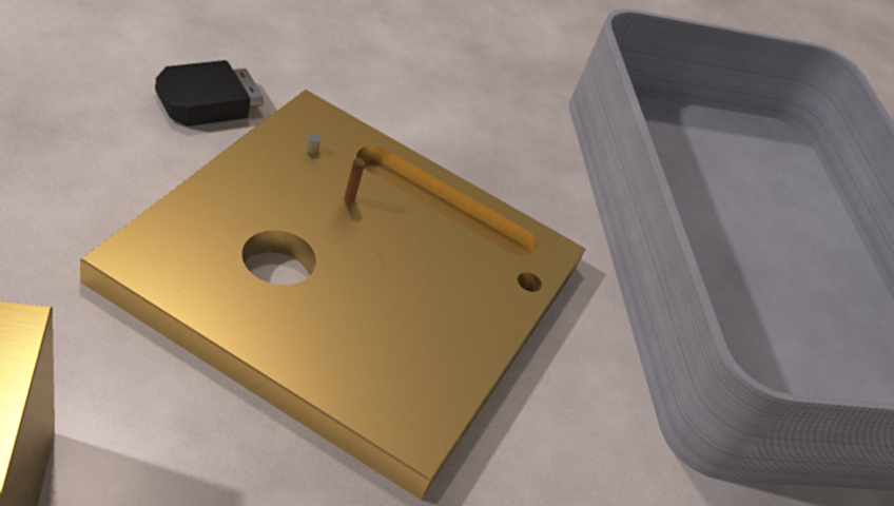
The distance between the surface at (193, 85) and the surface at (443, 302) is 0.153m.
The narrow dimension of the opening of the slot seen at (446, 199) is 0.018m.
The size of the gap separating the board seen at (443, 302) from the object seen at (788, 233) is 0.019m.
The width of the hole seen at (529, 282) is 0.011m.
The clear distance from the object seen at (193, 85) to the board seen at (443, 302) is 0.011m.
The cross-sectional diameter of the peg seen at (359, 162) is 0.005m.
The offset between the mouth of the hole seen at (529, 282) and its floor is 0.009m.
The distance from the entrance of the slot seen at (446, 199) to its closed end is 0.008m.
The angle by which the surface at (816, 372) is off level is 0°.
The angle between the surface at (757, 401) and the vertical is 0°.
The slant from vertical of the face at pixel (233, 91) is 90°.
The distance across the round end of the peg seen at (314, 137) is 0.005m.
